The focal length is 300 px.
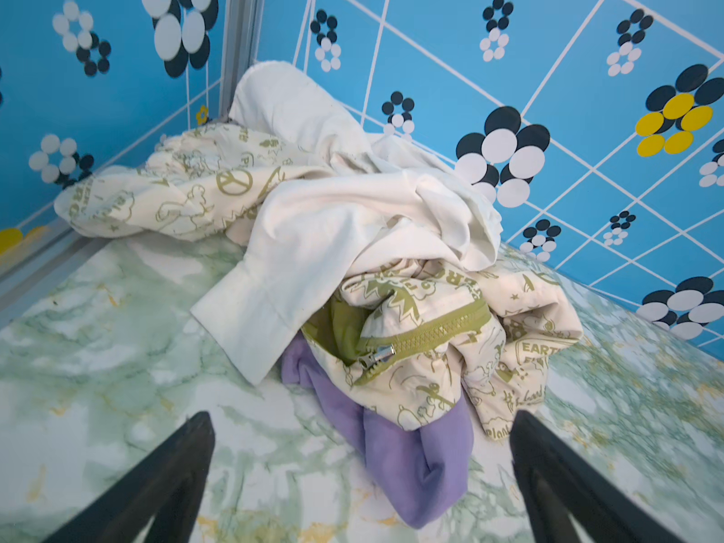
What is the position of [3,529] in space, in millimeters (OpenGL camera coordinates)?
(-197, -131, -174)

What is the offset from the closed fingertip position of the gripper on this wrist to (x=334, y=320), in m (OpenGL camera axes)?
(-0.022, 0.006, -0.171)

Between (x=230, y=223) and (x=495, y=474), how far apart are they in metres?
0.348

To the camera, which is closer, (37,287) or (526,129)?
(37,287)

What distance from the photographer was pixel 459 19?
1.341 ft

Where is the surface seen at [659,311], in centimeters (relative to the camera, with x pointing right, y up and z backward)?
(63.1, -8.0, -65.5)

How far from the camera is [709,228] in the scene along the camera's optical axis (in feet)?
1.726

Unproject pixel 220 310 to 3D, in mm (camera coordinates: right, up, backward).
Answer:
(-128, -32, -275)

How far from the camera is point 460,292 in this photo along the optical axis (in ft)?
0.752

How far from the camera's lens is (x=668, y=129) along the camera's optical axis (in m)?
0.445

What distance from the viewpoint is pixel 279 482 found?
0.235 metres

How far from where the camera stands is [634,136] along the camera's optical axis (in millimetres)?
461

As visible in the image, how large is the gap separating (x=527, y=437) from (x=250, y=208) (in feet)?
0.933

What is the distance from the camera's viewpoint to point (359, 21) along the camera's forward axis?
0.431 m

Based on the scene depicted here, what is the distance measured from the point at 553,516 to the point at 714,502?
1.792 feet

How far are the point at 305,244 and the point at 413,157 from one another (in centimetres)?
30.6

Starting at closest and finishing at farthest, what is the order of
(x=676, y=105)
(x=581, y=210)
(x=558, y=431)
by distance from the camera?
(x=558, y=431) → (x=676, y=105) → (x=581, y=210)

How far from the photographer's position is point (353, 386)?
0.238 metres

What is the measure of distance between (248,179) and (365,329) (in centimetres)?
17.2

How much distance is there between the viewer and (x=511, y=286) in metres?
0.287

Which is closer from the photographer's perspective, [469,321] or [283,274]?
[469,321]

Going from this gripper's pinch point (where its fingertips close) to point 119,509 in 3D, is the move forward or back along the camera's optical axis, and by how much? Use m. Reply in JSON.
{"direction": "back", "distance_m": 0.035}

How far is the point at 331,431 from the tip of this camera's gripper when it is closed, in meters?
0.191

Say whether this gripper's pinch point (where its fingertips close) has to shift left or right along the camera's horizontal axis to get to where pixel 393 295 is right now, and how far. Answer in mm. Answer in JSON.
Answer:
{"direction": "right", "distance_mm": 24}

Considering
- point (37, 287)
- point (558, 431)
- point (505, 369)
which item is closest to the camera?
point (37, 287)

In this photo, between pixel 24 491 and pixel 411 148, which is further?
pixel 411 148

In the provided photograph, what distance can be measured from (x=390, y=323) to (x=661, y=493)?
422 millimetres
